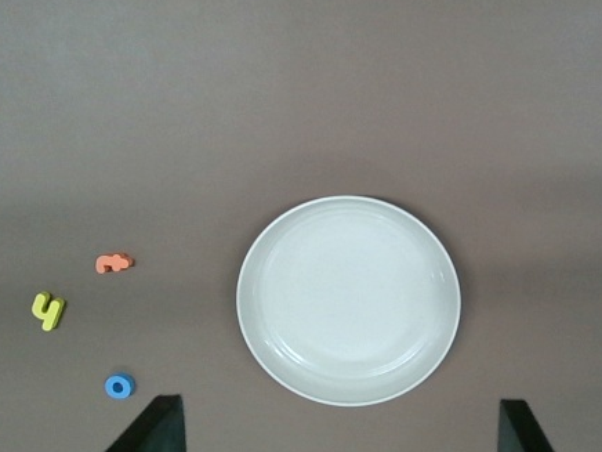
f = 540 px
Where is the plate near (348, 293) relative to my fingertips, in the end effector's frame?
left 1.7 cm, down 4.9 cm, forward 32.6 cm

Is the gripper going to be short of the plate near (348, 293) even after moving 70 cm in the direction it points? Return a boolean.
false

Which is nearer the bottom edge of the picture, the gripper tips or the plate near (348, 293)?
the gripper tips

